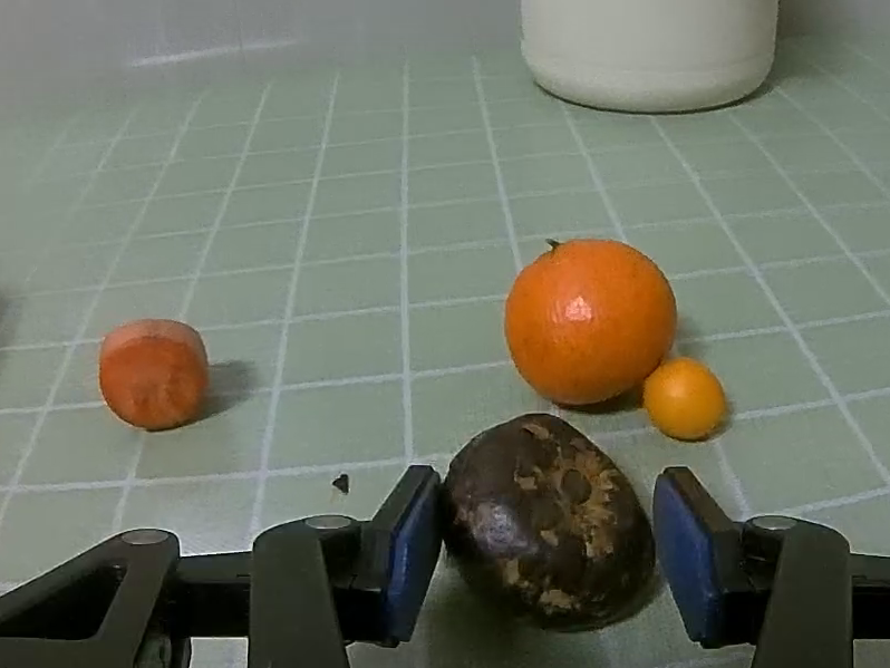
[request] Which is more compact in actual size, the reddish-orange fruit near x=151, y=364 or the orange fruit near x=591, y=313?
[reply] the reddish-orange fruit
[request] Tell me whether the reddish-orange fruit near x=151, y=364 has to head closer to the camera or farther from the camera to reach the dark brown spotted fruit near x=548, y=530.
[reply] closer
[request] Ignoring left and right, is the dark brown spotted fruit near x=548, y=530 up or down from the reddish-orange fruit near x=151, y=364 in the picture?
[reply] down
